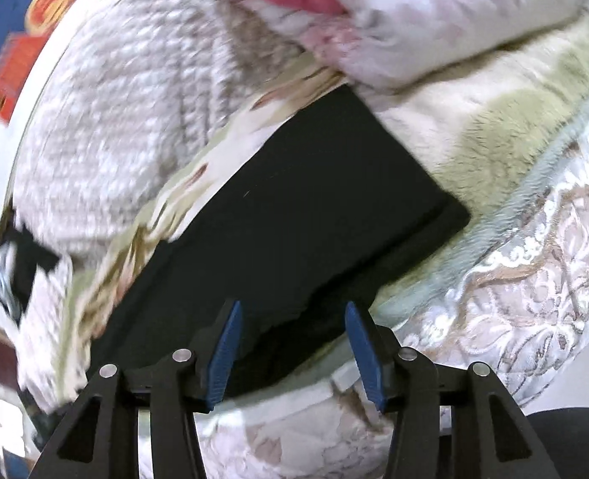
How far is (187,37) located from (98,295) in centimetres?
58.8

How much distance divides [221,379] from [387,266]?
97mm

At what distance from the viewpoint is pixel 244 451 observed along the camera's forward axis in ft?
0.497

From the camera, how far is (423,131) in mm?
152

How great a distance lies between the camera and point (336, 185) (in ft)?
0.544

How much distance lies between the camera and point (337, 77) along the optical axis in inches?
11.93

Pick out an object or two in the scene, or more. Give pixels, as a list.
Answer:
- pants (294, 209)

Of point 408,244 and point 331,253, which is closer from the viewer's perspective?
point 408,244

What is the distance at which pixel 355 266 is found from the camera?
13.7 centimetres

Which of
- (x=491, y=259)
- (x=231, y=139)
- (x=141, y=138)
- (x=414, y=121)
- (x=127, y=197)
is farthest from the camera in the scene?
(x=127, y=197)

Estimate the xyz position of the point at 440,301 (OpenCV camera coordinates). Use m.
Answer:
(0.078, 0.033, 0.120)

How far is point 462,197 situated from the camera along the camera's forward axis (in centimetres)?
12.3

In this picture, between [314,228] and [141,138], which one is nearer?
[314,228]

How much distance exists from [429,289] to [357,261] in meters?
0.043

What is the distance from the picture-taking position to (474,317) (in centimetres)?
11.0

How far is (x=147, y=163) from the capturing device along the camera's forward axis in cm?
50.0

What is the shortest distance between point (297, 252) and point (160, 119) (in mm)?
473

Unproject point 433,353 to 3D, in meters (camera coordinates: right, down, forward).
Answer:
(0.076, 0.062, 0.116)
